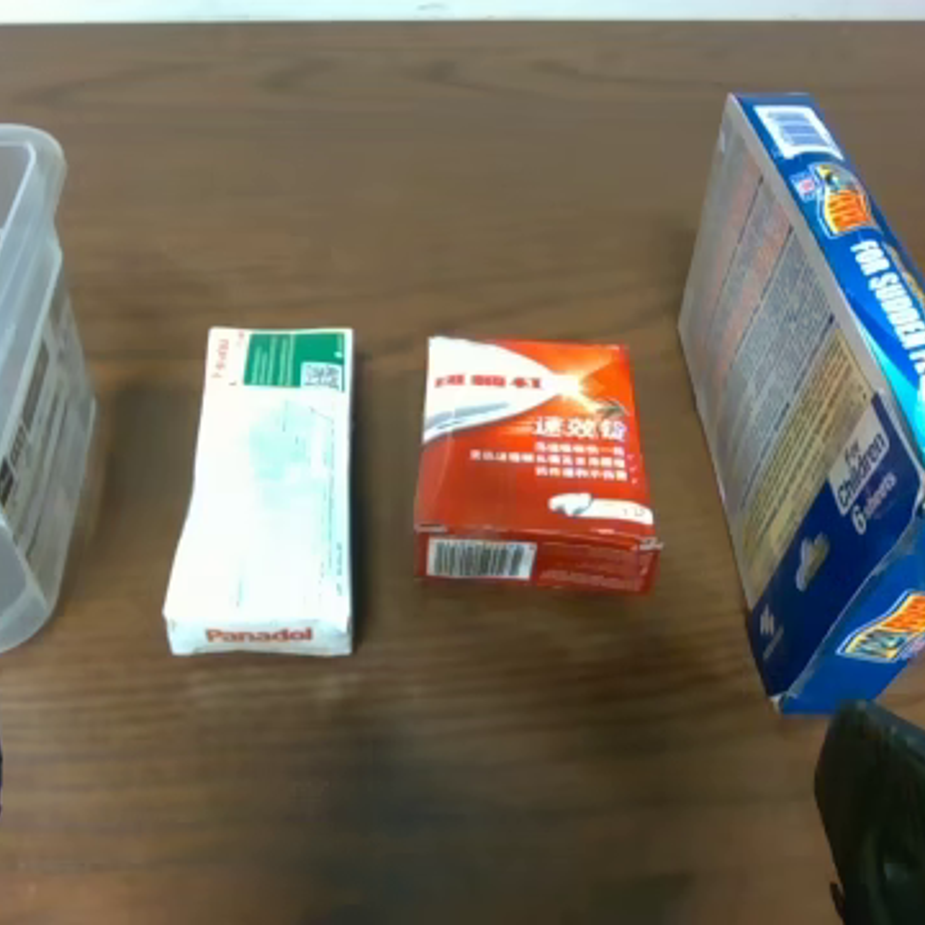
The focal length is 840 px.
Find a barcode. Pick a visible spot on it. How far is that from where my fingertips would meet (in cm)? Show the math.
Where the fingertips would meet: at (404, 765), depth ≈ 9.5 cm
Barcode: at (461, 556), depth ≈ 24.2 cm
Ahead = object depth - fingertip depth = 24.2 - 9.5 = 14.7 cm
Right of the fingertips ≈ 1.6 cm
Down from the fingertips ≈ -0.7 cm
Distance = √(ahead² + right² + down²) = √(14.7² + 1.6² + (-0.7)²) = 14.8 cm
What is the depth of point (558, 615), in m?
0.250
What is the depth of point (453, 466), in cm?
24.8
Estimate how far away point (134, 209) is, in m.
0.387
